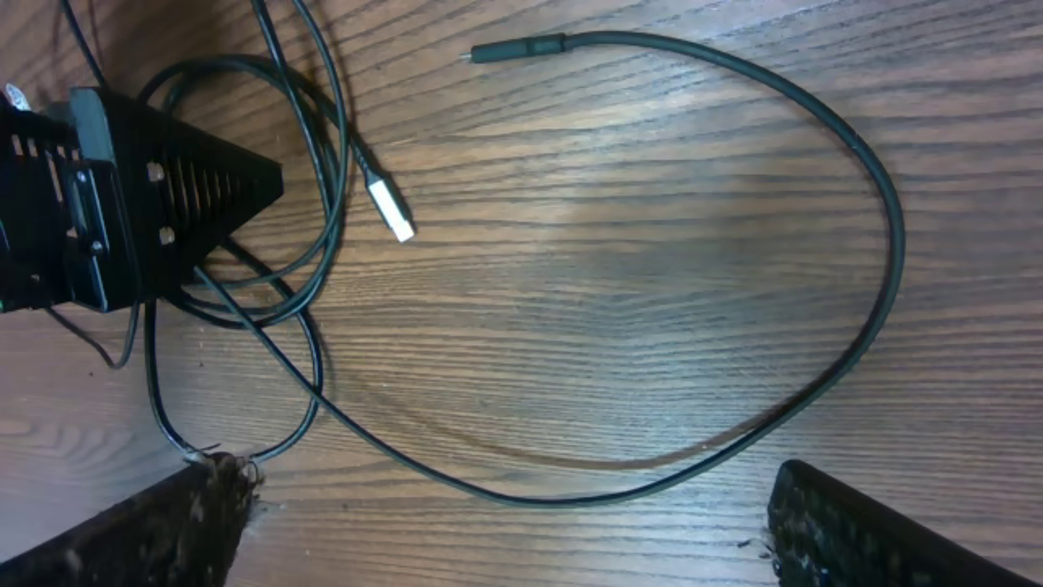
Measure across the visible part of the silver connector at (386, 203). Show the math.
Physical size ≈ 2.9 cm
Edge pixels: (374, 183), (408, 239)
Apparent size = √((408 − 374)² + (239 − 183)²) = 66 px
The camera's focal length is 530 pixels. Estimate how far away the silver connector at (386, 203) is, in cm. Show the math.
Distance = focal length × physical size / apparent size = 530 × 2.9 / 66 = 23.3 cm
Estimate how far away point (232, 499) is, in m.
0.086
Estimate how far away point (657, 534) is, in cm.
24.5
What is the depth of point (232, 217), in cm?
21.2
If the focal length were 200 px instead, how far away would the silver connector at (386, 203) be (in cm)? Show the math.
Distance = focal length × physical size / apparent size = 200 × 2.9 / 66 = 8.8 cm
